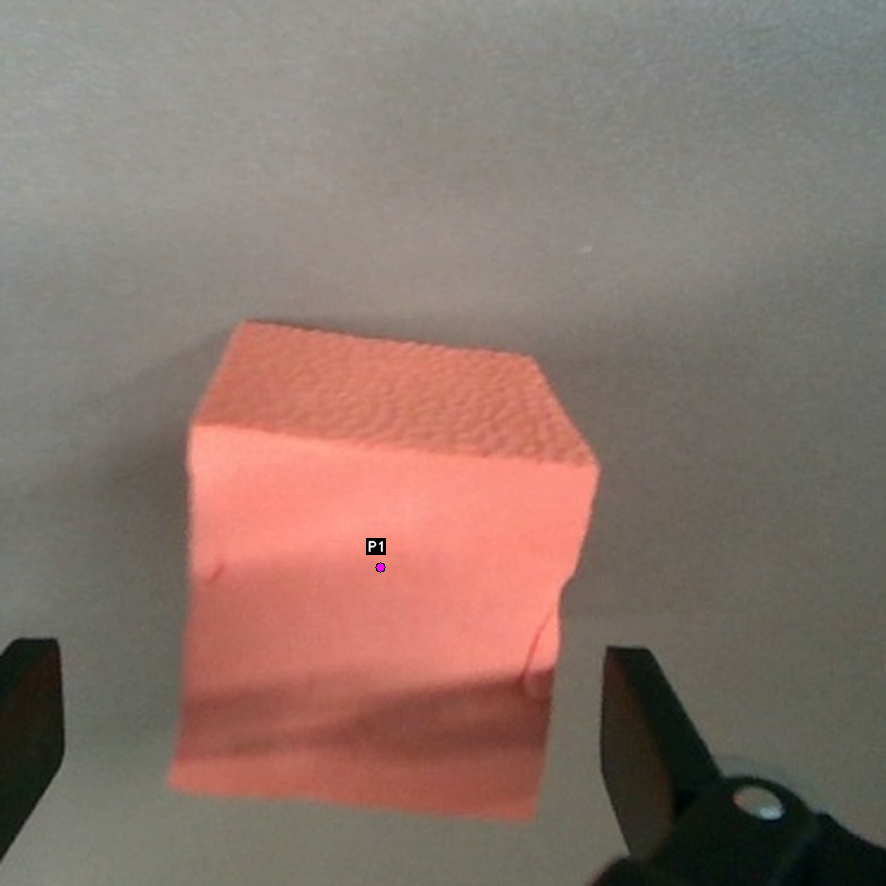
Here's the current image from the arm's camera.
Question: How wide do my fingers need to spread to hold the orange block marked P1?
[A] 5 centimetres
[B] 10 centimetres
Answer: [A] 5 centimetres

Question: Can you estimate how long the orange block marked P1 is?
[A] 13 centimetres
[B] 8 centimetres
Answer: [B] 8 centimetres

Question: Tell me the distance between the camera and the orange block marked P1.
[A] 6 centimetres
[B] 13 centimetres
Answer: [B] 13 centimetres

